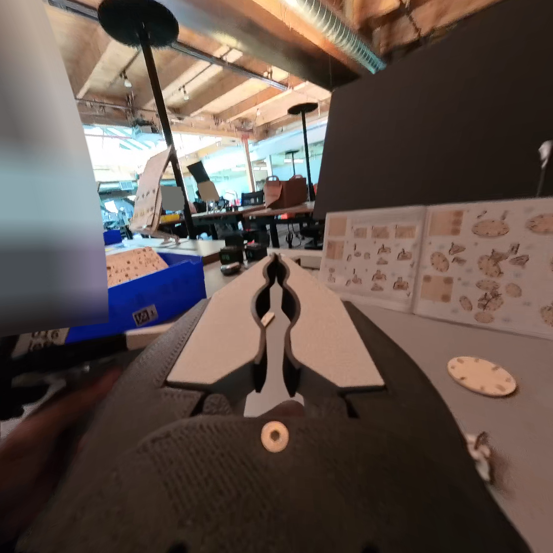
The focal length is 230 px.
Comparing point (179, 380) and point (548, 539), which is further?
point (548, 539)

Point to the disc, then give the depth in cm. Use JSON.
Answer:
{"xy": [482, 376], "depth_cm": 23.7}

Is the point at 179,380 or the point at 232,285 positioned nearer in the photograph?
the point at 179,380

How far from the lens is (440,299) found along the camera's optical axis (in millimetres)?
341

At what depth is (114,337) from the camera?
181mm

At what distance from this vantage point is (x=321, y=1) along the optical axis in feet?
7.990

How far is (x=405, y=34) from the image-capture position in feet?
13.174

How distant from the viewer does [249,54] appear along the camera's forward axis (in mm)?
2769

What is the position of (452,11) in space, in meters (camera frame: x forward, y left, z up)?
(3.570, -2.706, 4.079)

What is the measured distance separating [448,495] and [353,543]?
0.020m

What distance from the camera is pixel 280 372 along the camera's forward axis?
287 millimetres

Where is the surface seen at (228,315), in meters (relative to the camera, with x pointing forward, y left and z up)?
(0.087, 0.018, -0.015)

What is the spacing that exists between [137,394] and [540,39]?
56.3cm

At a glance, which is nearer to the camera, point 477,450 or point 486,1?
point 477,450

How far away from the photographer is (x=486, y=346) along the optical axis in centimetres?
28.0

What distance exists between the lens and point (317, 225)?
231.1 centimetres

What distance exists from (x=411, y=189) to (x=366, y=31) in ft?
18.747

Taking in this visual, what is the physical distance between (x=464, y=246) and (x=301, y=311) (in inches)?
13.79
